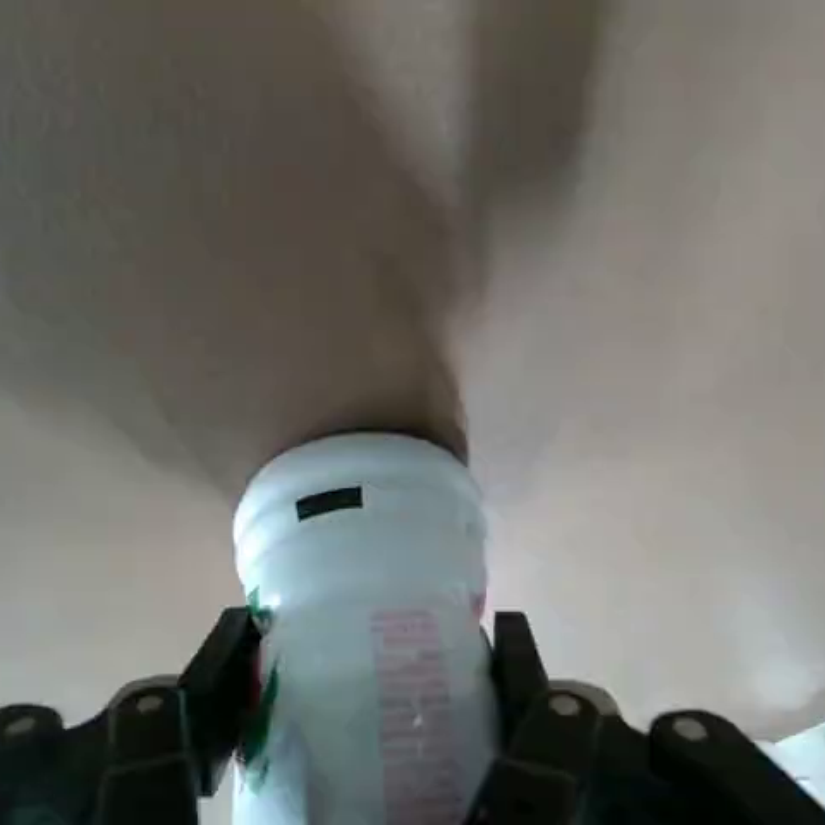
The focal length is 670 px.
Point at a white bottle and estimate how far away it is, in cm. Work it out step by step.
Pixel: (360, 528)
Endpoints: (267, 629), (480, 629)
Span in pixels = 480 − 267 = 213 px
Actual span ≈ 4.3 cm
Depth = focal length × actual span ÷ span in pixels = 670 × 4.3 ÷ 213 = 13.5 cm
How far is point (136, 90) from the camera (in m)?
0.08
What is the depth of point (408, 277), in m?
0.12
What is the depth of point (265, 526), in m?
0.15
